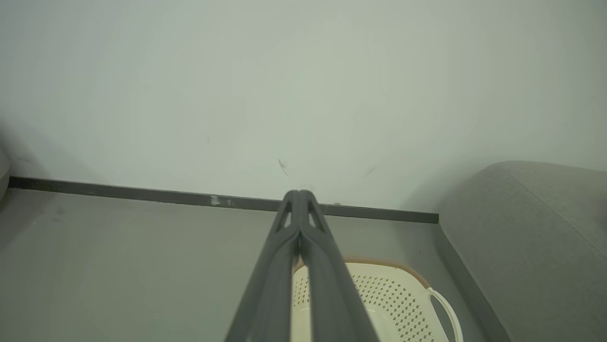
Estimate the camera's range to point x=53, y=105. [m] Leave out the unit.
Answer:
0.531
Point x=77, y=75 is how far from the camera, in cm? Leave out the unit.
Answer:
49.4
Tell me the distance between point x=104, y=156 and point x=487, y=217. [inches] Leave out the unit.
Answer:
38.6
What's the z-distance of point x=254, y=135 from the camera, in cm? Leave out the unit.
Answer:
59.5
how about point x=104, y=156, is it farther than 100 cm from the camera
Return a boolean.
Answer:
False
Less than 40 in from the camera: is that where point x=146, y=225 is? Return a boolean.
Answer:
True
